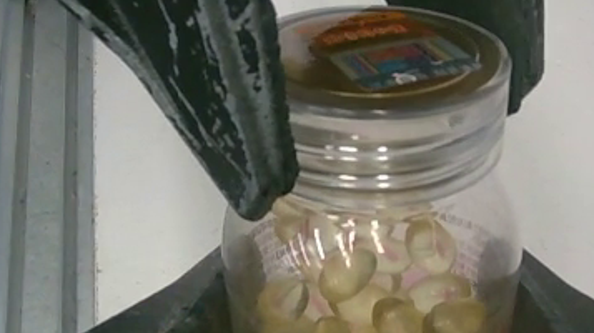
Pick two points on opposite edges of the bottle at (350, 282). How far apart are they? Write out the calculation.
Actual size ≈ 4.7 cm
Endpoints: (227, 282), (516, 282)
Apparent size = 516 - 227 = 289 px
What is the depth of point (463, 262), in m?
0.095
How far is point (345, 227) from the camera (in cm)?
9.1
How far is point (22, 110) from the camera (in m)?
0.421
